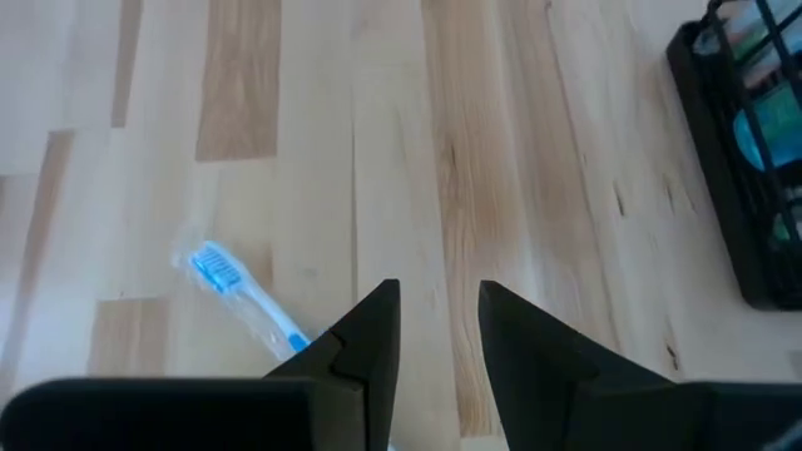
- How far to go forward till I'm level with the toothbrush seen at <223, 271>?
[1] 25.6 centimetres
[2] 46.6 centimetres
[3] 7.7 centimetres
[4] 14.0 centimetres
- 3
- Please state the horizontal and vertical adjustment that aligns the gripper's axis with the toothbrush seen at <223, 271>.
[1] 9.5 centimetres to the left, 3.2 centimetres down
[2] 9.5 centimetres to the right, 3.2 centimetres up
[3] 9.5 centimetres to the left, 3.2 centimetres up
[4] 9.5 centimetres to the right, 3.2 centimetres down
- 1
